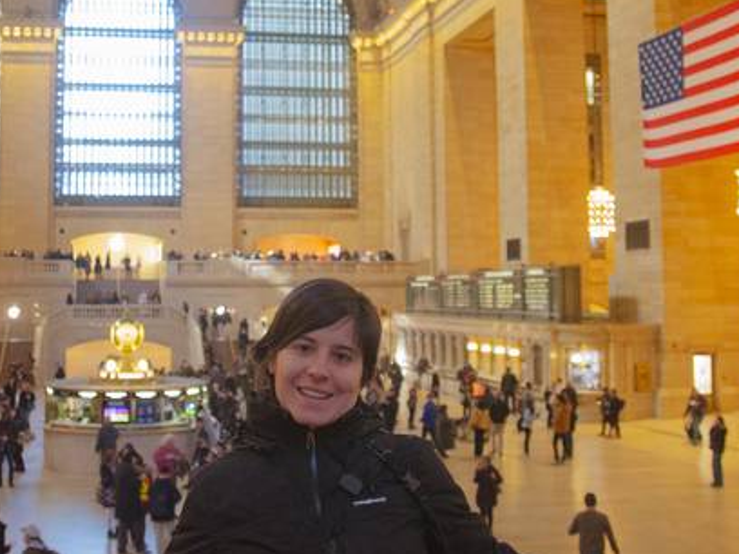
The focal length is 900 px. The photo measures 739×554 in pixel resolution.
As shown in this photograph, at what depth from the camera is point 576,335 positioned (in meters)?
19.9

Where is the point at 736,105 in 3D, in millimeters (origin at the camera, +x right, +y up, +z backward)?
(5850, 2747, -15144)

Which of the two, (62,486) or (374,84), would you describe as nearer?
(62,486)

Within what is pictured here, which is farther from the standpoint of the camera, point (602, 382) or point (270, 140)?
point (270, 140)

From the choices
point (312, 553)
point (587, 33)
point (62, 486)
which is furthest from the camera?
point (587, 33)

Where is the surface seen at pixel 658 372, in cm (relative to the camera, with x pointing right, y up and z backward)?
(611, -203, -1987)

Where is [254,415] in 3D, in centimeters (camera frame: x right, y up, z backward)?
(-21, -26, -165)

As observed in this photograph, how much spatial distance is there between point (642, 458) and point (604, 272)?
21.3m

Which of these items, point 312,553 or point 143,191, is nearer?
point 312,553

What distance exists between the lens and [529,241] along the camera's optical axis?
2619 centimetres

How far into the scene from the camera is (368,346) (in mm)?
1695

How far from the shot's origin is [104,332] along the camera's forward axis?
26136mm

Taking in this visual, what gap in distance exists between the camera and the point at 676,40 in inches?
650

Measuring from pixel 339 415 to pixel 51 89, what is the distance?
39344mm

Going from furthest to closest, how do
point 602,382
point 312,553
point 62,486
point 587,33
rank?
point 587,33
point 602,382
point 62,486
point 312,553

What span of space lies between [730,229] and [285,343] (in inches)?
808

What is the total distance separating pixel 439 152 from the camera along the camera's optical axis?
32762mm

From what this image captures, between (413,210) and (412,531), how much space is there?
113 feet

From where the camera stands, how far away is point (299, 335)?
65.1 inches

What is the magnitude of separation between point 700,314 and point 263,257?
19423 mm

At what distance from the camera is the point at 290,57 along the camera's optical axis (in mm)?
40872

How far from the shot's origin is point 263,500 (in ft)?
5.03

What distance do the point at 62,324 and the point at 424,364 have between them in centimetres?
1072
